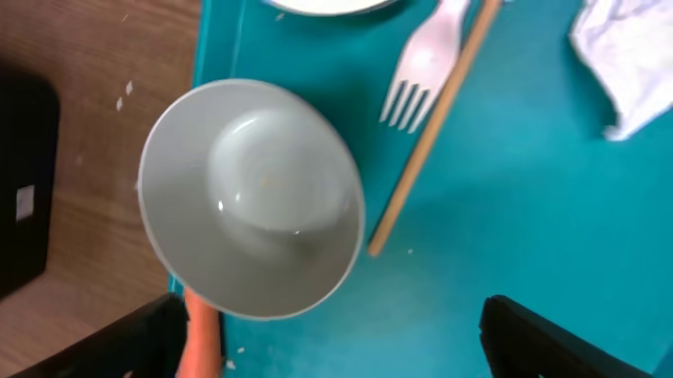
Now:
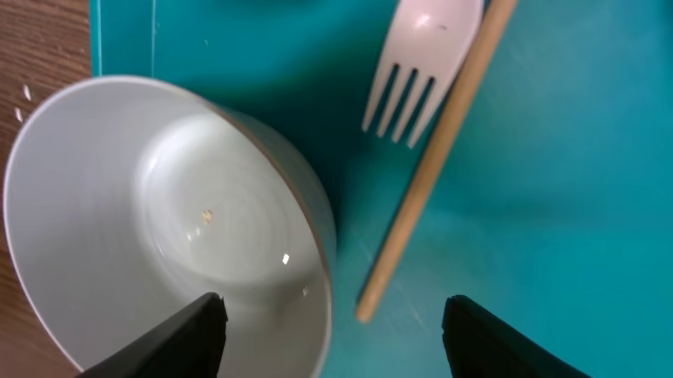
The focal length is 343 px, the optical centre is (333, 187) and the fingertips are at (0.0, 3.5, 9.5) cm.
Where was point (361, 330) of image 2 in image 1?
[371, 261]
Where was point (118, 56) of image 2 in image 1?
[214, 64]
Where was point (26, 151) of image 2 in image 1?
[161, 128]
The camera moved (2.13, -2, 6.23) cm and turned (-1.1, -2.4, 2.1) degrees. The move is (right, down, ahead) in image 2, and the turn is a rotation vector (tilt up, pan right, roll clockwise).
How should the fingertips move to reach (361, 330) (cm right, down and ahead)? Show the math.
Same point in image 1: (371, 261)
Lens distortion: small
Corrected for the turn = (371, 261) rotated by (1.1, 2.4, -2.1) degrees = (388, 253)
Parallax in y = 253 − 330 = -77 px
Pixels from centre = 253 − 187 = 66 px
Depth = (focal length × move down − pixels from centre × move ahead) ÷ parallax = (343 × (-2) − 66 × 6.23) ÷ (-77) = (-686 − 411.18) ÷ (-77) = -1097.18 ÷ (-77) = 14.2 cm
Right of the camera = (x − centre x) × depth ÷ focal length = (361 − 333) × 14.2 ÷ 343 = 1.2 cm
Down from the camera = (y − centre y) × depth ÷ focal length = (330 − 187) × 14.2 ÷ 343 = 5.9 cm
From the fingertips = (right, down, depth) − fingertips = (1.2, 5.9, 14.2) − (0.0, 3.5, 9.5) = (1.2, 2.4, 4.7) cm
Would the fingertips close on that exact spot? no
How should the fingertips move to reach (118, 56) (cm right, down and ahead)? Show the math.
Same point in image 1: (214, 64)
Lens distortion: small
Corrected for the turn = (214, 64) rotated by (1.1, 2.4, -2.1) degrees = (225, 62)
Parallax in x = 225 − 118 = 107 px
Pixels from centre = 225 − 333 = -108 px
Depth = (focal length × move right − pixels from centre × move ahead) ÷ parallax = (343 × 2.13 − (-108) × 6.23) ÷ 107 = (730.59 − (-672.84)) ÷ 107 = 1403.43 ÷ 107 = 13.1 cm
Right of the camera = (x − centre x) × depth ÷ focal length = (118 − 333) × 13.1 ÷ 343 = -8.2 cm
Down from the camera = (y − centre y) × depth ÷ focal length = (56 − 187) × 13.1 ÷ 343 = -5.0 cm
From the fingertips = (right, down, depth) − fingertips = (-8.2, -5.0, 13.1) − (0.0, 3.5, 9.5) = (-8.2, -8.5, 3.6) cm
Would the fingertips close on that exact spot? no
